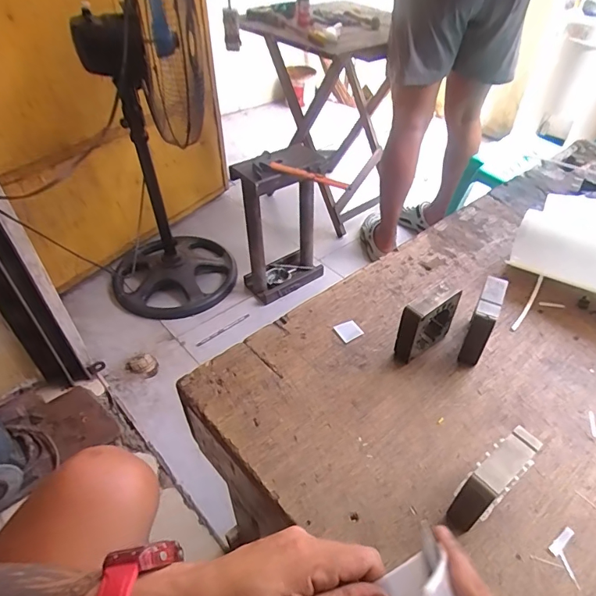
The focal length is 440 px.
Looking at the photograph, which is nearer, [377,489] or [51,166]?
[377,489]

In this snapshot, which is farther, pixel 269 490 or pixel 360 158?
pixel 360 158

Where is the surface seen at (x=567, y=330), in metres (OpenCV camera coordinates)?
(0.333, 0.040, 0.524)

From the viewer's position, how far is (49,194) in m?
1.522

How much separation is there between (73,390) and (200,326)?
0.491 meters

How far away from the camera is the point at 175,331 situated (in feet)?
4.958

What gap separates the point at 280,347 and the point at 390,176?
1.170 m

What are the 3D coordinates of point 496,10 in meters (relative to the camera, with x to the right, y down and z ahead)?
(0.497, -0.716, 1.116)

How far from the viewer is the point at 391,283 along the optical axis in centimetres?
59.1

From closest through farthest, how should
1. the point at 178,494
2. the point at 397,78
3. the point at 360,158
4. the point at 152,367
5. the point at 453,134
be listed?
1. the point at 178,494
2. the point at 397,78
3. the point at 152,367
4. the point at 453,134
5. the point at 360,158

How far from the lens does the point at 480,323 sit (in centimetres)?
44.7

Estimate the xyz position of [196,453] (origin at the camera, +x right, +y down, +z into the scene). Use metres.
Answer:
(-0.256, 0.395, 1.110)

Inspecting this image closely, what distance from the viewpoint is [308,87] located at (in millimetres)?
2646

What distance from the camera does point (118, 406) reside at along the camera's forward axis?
1.071 meters

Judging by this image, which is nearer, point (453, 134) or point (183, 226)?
point (453, 134)

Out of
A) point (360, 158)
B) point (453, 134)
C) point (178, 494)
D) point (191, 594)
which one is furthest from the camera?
point (360, 158)

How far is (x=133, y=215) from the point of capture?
5.496 ft

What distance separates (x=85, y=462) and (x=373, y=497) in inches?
10.64

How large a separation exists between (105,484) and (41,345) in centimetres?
76.7

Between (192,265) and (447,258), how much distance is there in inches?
44.09

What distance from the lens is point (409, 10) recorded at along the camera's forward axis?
1166 mm

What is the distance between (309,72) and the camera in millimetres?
2656

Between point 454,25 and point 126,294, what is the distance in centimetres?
128.3
